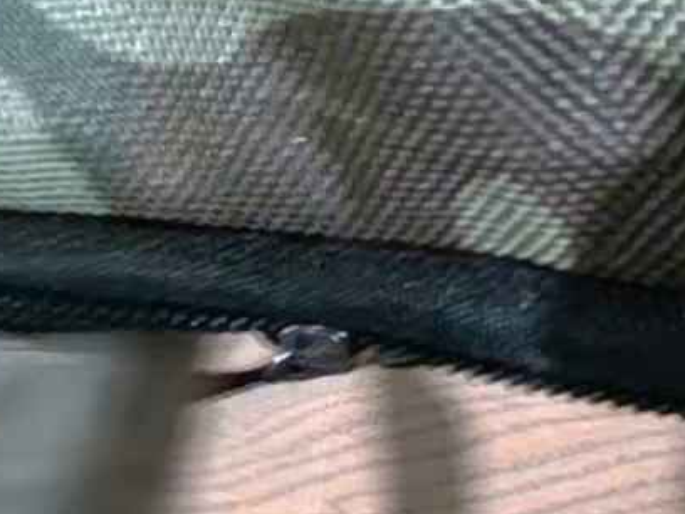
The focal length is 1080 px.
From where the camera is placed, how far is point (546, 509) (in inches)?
12.34

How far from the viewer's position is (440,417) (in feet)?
1.043

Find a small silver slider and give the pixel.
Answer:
[306,348]

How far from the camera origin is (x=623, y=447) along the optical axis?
0.293 meters

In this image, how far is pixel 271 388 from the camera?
13.48 inches

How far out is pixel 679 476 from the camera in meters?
0.289

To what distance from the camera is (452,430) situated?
0.318 meters

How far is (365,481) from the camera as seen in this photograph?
34.1 cm

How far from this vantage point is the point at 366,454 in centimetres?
33.6
